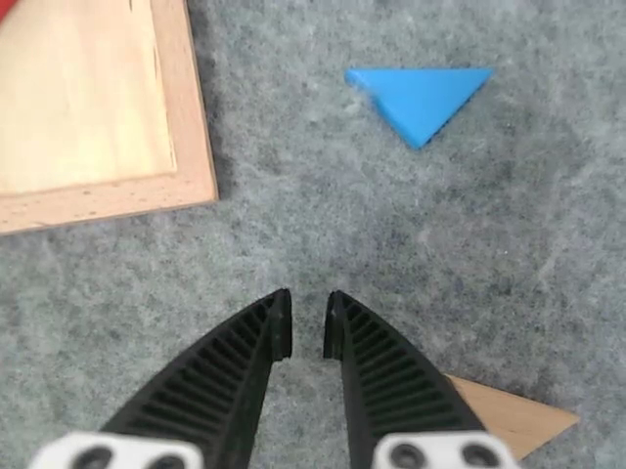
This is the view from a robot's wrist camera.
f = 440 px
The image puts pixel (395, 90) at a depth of 143 millimetres.
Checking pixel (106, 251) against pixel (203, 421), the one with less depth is pixel (203, 421).
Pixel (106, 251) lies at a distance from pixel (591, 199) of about 166 millimetres.
